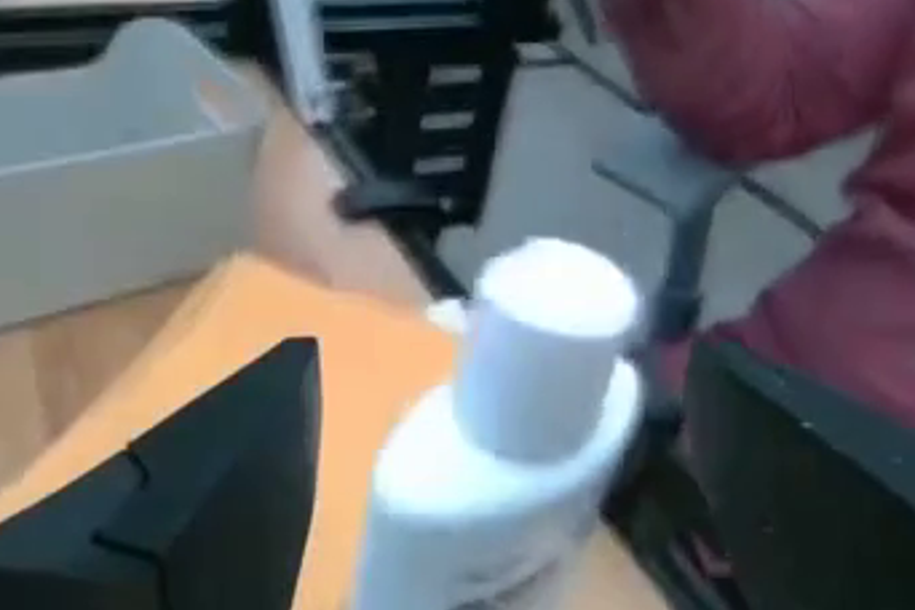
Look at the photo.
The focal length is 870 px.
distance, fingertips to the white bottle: 27 mm
